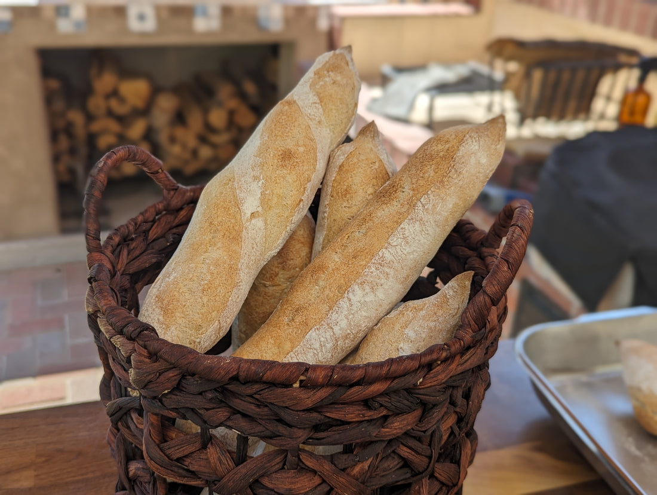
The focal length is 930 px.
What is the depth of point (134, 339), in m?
0.631
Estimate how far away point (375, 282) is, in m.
0.755
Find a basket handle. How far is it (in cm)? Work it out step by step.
Pixel: (503, 262)
Edges: (461, 335), (524, 199)
Size in the image = √((524 - 461)² + (335 - 199)²) = 150 px
Actual size ≈ 11.0 cm
Distance from the camera = focal length × actual size / size in the image = 930 × 11.0 / 150 = 68.2 cm
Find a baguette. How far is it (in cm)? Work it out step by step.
Pixel: (253, 208)
Edges: (169, 339), (350, 50)
Size in the image = √((350 - 169)² + (339 - 50)²) = 341 px
Actual size ≈ 29.4 cm
Distance from the camera = focal length × actual size / size in the image = 930 × 29.4 / 341 = 80.2 cm
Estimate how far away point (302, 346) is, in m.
0.734
